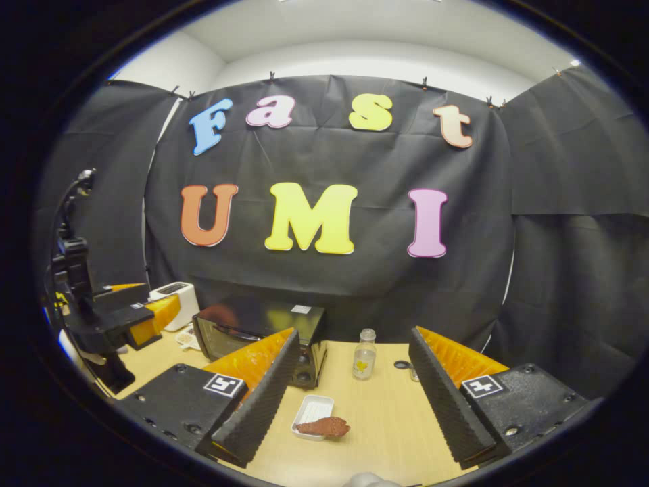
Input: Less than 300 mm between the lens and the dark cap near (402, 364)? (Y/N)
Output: N
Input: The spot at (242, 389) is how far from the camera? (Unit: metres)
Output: 0.066 m
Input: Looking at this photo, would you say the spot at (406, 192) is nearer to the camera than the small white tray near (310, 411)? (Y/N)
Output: N
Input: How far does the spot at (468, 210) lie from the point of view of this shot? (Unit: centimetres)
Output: 73.4 cm
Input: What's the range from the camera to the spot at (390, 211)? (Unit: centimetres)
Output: 78.3 cm
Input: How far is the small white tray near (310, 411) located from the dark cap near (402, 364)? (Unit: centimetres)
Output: 32.8 cm
